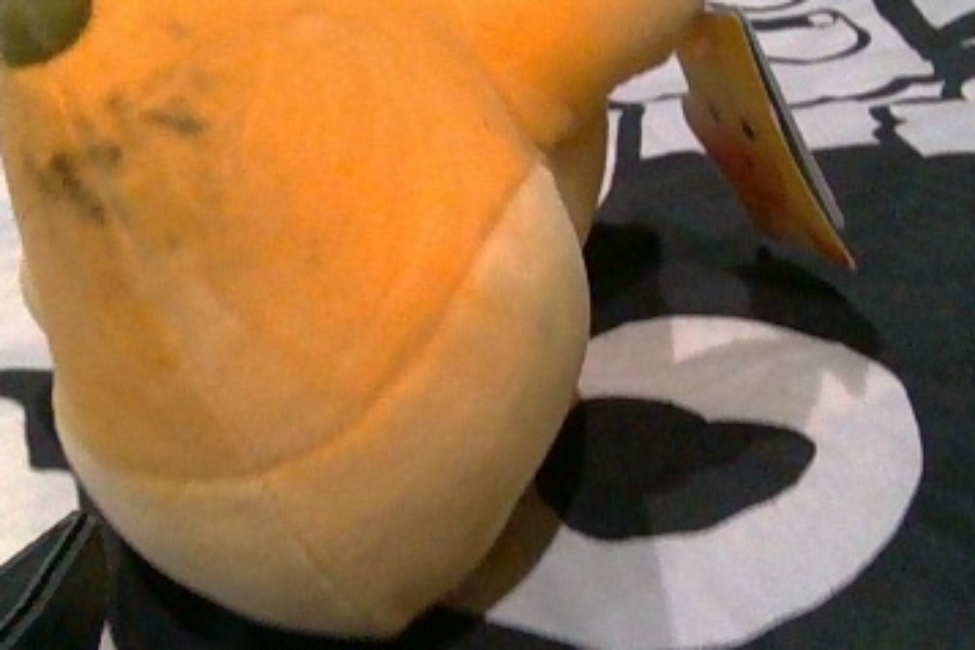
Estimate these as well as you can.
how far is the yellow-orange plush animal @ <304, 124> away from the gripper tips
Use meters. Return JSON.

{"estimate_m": 0.08}

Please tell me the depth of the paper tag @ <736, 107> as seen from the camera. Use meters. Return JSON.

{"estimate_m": 0.27}

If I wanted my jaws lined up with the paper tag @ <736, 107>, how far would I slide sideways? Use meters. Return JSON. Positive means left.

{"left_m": -0.06}

